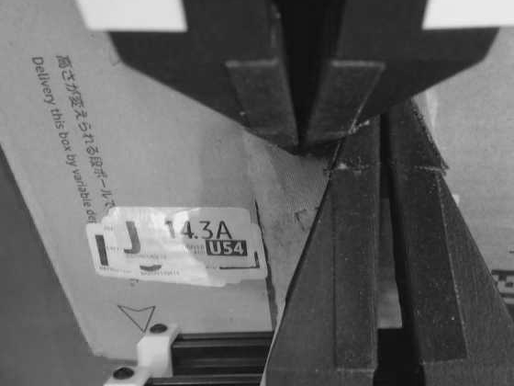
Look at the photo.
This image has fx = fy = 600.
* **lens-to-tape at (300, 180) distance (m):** 0.18
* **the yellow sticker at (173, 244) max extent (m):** 0.06
